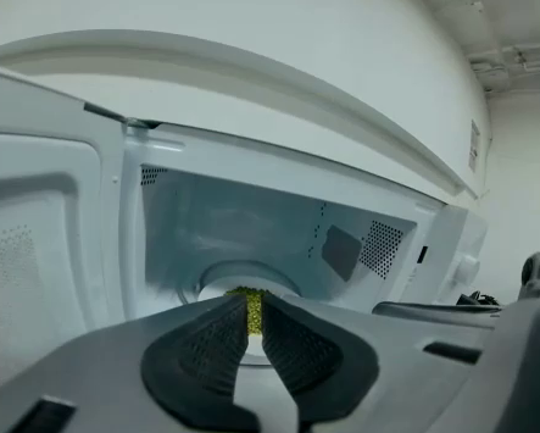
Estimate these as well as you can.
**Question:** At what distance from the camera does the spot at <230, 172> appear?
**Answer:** Around 12.8 centimeters.

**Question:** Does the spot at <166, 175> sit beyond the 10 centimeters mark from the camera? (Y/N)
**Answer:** Y.

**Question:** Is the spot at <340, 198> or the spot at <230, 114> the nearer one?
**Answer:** The spot at <230, 114>.

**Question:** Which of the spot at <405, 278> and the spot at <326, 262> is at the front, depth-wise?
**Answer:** The spot at <405, 278>.

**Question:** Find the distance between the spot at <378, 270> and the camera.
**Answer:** Around 22.5 centimeters.

